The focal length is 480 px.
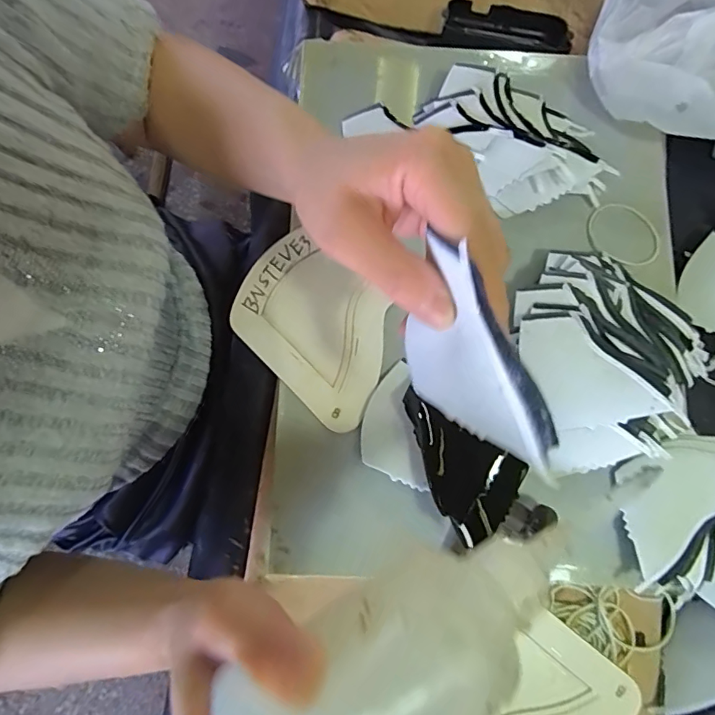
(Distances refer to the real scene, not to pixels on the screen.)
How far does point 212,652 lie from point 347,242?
16.5cm

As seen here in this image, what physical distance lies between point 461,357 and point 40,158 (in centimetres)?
20.7

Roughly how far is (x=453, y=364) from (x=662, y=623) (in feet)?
0.942

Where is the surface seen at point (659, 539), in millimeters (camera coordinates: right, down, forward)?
(194, 117, 307)

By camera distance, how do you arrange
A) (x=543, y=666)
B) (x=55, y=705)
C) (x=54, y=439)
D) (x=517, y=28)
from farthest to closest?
(x=55, y=705) > (x=517, y=28) > (x=543, y=666) > (x=54, y=439)

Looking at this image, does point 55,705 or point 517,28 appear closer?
point 517,28

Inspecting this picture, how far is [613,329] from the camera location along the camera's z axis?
12.20 inches

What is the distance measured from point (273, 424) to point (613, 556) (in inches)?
9.71

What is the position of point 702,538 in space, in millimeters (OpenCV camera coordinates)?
(226, 119, 312)

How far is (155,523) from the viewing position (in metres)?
0.441

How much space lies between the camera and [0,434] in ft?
0.705

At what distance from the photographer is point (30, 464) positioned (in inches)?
9.00

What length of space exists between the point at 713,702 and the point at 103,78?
0.530 m

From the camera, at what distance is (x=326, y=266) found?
345 millimetres

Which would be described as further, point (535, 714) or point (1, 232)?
point (535, 714)

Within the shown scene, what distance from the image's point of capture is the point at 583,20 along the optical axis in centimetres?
44.8

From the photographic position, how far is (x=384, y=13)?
17.14 inches

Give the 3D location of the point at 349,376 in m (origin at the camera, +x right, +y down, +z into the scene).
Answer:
(-0.005, 0.013, 0.333)

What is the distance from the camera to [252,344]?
0.334 metres

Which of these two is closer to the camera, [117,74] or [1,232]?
[1,232]

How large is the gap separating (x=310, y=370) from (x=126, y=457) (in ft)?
0.662

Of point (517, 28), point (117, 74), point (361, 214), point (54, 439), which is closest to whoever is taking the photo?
point (361, 214)

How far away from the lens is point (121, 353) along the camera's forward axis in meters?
0.266
